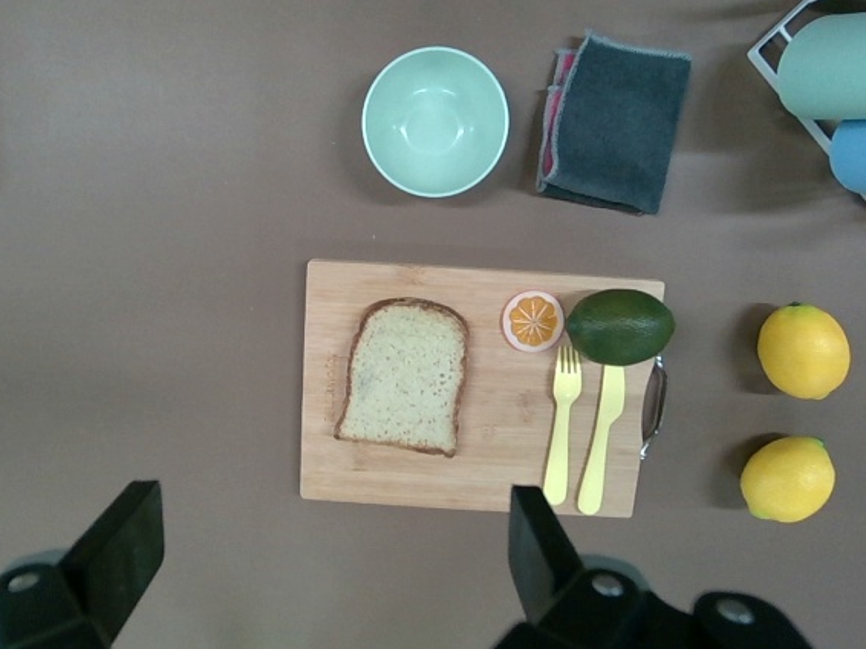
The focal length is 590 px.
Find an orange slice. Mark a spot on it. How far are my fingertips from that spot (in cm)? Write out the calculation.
Where the fingertips would meet: pixel (341, 499), depth ≈ 16.4 cm
Orange slice: pixel (534, 313), depth ≈ 54.3 cm
Ahead = object depth - fingertip depth = 54.3 - 16.4 = 37.9 cm
Right of the fingertips ≈ 15.2 cm
Down from the fingertips ≈ -3.3 cm
Straight-line distance = √(ahead² + right² + down²) = √(37.9² + 15.2² + (-3.3)²) = 41.0 cm
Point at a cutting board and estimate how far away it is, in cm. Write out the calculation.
Pixel: (507, 400)
Edges: (473, 508), (485, 270)
Span in pixels = √((485 - 473)² + (508 - 270)²) = 238 px
Physical span ≈ 23.7 cm
Depth = focal length × physical span / span in pixels = 590 × 23.7 / 238 = 58.8 cm
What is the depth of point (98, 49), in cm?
53.2
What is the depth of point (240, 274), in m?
0.562
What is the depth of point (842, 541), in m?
0.587
